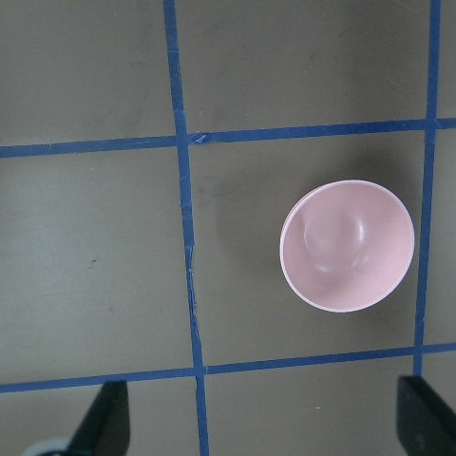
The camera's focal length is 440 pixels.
Q1. In the gripper's frame, where vertically is the bowl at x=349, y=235 compared with the gripper's line of pointing?
A1. 0.9 inches up

Q2. if the hand moves 6 inches straight ahead, does it still fall short of the bowl
A2. yes

Q3. Horizontal alignment with the bowl requires moving which way, left or right?
A3. right

